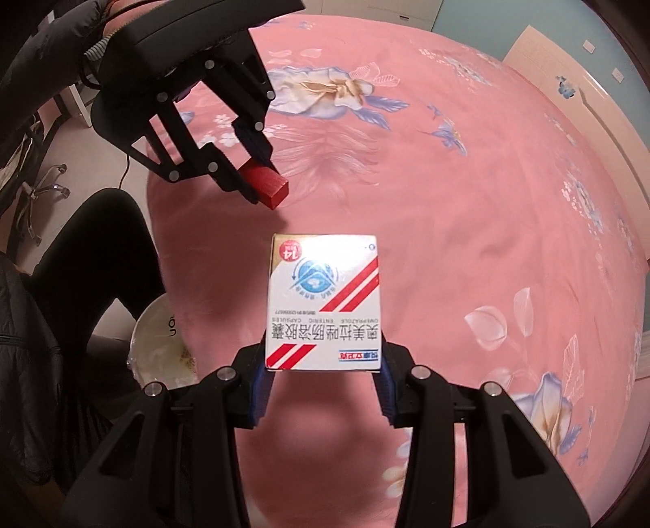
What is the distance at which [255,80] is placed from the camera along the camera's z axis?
5.41 inches

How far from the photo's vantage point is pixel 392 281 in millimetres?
212

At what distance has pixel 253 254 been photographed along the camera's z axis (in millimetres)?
203

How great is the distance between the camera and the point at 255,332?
0.597 feet

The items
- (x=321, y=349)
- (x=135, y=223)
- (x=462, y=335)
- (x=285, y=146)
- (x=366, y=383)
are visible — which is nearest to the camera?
(x=321, y=349)

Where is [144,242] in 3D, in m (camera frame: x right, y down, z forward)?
(-0.350, -0.048, 0.401)

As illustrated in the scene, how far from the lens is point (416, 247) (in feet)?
0.754

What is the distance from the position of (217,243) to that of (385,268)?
0.150 meters

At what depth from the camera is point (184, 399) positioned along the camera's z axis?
67 millimetres

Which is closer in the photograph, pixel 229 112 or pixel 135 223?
pixel 229 112

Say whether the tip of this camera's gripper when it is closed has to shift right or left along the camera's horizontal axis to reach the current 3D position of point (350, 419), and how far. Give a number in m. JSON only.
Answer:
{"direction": "right", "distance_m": 0.020}

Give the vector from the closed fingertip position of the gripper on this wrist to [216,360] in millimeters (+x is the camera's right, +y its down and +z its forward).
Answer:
(-88, 40, 52)

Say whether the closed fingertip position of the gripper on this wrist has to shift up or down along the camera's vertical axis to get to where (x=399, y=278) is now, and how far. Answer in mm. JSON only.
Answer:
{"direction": "up", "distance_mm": 26}

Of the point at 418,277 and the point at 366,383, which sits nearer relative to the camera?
the point at 366,383

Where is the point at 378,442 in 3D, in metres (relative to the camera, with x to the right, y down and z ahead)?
(0.044, 0.138, 0.156)

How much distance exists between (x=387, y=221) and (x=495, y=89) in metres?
0.828

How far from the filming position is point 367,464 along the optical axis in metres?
0.149

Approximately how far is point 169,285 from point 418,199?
0.273 meters

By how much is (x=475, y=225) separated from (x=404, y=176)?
104mm

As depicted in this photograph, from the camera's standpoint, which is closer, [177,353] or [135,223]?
[135,223]

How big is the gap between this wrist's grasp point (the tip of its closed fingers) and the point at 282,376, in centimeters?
7.0

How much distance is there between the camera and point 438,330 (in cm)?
20.0

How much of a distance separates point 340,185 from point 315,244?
0.165m

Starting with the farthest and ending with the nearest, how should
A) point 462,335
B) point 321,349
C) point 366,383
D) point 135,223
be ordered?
1. point 135,223
2. point 462,335
3. point 366,383
4. point 321,349

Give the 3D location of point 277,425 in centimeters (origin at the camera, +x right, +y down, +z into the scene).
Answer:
(-3.4, 12.0, 16.0)

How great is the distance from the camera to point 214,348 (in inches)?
7.23

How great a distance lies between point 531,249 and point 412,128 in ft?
0.807
